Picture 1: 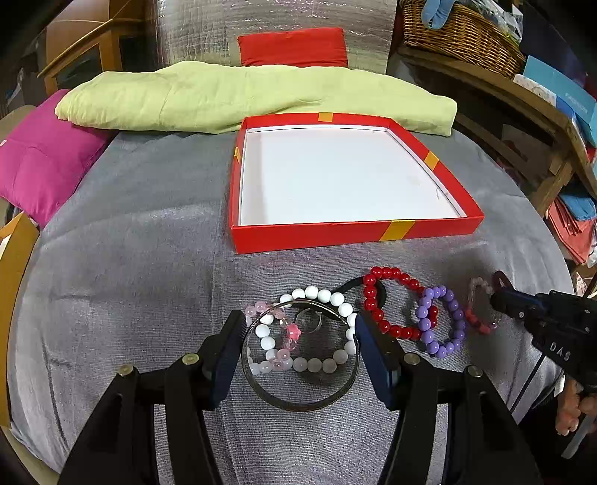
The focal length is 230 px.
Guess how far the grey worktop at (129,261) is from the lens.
181 millimetres

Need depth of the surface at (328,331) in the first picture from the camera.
152 millimetres

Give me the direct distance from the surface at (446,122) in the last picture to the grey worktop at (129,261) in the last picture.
640 millimetres

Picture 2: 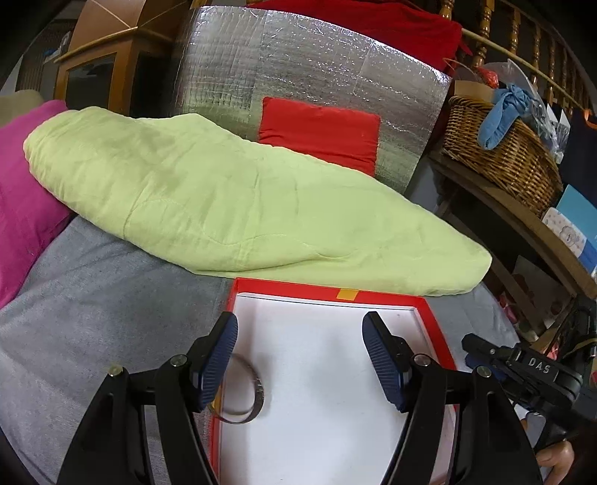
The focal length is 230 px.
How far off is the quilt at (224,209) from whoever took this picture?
272 millimetres

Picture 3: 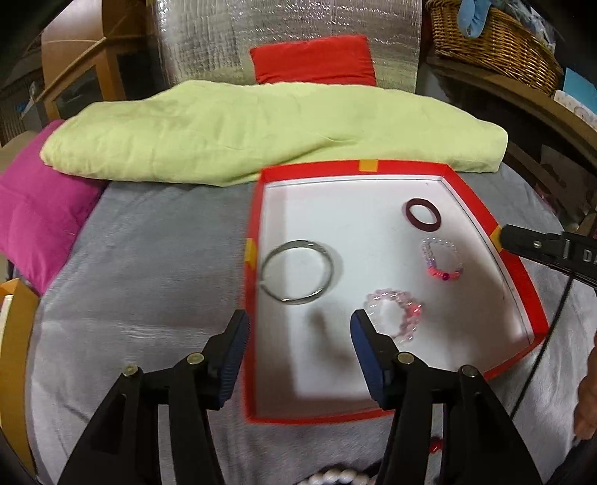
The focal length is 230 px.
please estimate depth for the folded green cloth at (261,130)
280 millimetres

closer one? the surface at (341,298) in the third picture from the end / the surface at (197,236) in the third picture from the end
The surface at (341,298) in the third picture from the end

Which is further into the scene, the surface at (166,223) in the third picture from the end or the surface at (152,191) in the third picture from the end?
The surface at (152,191) in the third picture from the end

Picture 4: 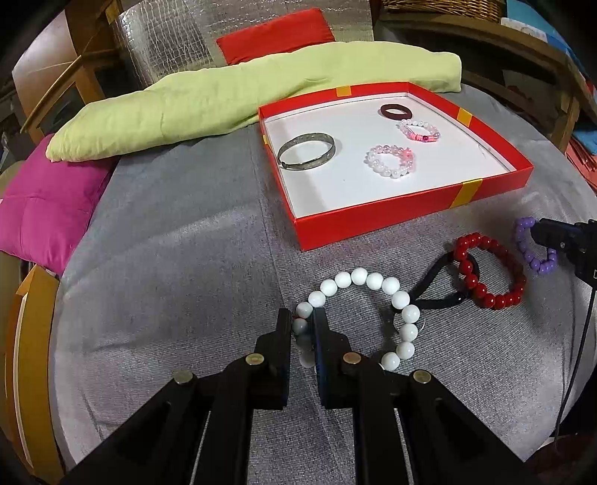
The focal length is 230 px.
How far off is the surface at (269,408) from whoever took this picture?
67 millimetres

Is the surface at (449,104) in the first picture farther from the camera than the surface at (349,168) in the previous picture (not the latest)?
Yes

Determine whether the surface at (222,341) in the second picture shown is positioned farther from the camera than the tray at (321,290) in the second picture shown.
No

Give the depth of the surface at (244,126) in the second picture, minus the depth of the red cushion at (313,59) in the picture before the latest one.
167 millimetres

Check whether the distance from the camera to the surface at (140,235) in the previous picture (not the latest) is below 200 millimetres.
No

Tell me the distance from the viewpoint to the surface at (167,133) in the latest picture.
290 millimetres

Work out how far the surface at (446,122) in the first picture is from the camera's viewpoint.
385 millimetres

